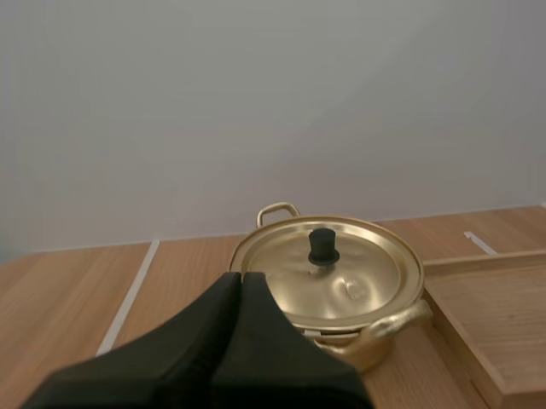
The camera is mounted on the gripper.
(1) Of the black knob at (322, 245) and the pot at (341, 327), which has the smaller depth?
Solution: pot
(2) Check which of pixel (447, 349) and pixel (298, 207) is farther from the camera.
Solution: pixel (298, 207)
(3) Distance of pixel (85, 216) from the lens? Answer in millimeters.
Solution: 483
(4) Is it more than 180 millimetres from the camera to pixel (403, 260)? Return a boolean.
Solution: true
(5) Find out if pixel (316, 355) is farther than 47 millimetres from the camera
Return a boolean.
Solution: true
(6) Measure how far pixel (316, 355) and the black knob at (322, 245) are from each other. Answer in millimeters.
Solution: 221
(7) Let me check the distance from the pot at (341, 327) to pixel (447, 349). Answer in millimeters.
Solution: 134
